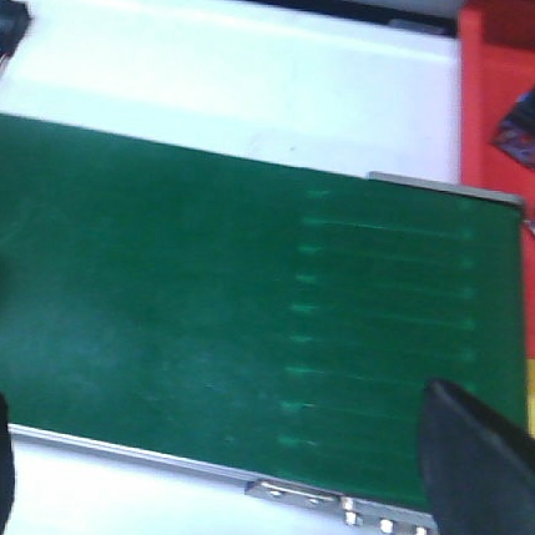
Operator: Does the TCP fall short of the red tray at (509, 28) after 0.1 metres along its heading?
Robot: yes
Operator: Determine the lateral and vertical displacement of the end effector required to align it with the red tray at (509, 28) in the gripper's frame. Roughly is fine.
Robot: You'd move 0.19 metres right and 0.07 metres up.
